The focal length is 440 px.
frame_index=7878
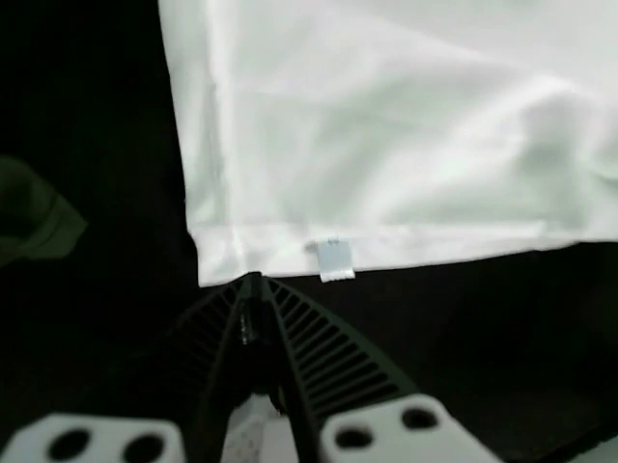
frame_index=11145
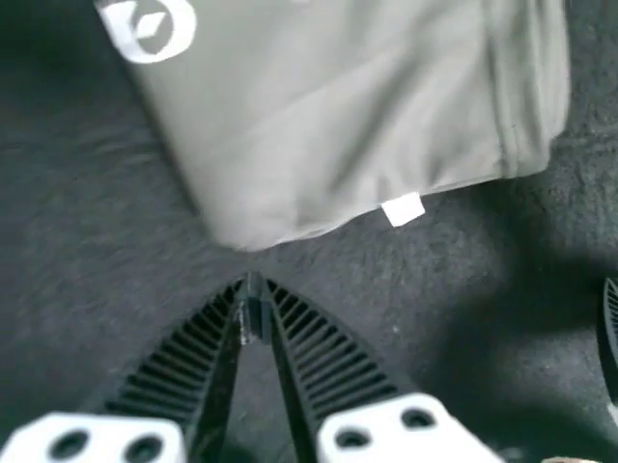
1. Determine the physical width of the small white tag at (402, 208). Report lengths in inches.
0.7 in
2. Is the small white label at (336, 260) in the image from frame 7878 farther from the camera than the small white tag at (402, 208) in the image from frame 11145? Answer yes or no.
no
